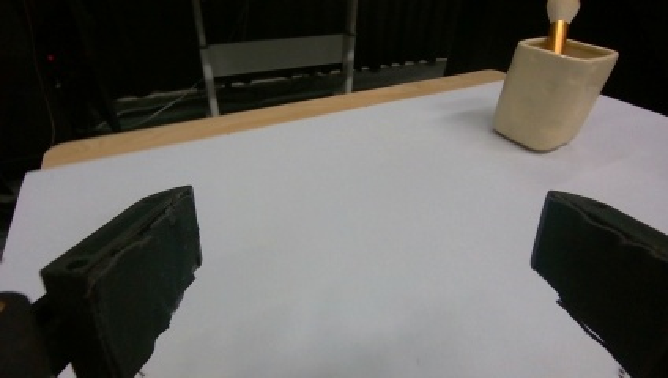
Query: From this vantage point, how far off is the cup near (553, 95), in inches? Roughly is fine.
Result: roughly 14 in
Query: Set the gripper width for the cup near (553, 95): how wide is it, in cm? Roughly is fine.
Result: roughly 10 cm
